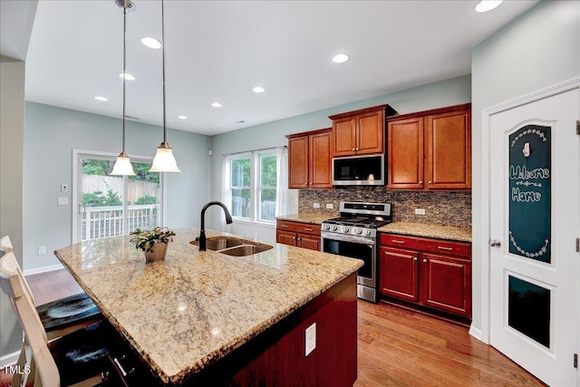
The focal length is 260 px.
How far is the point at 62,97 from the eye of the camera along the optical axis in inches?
149

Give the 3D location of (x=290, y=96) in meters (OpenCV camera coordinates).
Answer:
(0.01, -1.41, 3.74)

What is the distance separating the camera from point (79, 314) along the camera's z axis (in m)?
1.46

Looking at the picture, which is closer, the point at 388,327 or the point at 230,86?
the point at 388,327

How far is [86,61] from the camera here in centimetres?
269

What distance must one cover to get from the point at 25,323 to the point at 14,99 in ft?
7.01

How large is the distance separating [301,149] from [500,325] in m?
3.23

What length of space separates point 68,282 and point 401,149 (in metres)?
5.06

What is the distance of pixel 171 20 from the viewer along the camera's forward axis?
6.69ft

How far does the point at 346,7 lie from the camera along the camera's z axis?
190 centimetres

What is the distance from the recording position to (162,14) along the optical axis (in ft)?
5.87

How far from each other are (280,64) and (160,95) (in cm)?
194

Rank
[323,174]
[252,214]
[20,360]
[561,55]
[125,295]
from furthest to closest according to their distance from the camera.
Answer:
[252,214] → [323,174] → [561,55] → [20,360] → [125,295]

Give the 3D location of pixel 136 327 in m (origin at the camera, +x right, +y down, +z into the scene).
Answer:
(-0.51, 0.44, 0.85)

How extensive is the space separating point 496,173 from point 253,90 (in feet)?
9.46

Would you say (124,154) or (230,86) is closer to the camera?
(124,154)

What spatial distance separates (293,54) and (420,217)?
2515 mm

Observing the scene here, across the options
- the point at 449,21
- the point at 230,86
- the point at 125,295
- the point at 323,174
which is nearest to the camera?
the point at 125,295

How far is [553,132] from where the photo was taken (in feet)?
5.80

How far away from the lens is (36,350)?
2.87 feet

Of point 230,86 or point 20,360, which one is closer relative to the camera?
point 20,360

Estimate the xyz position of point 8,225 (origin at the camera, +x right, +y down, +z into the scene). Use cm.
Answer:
(-227, 26, 208)

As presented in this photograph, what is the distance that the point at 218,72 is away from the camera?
9.76ft
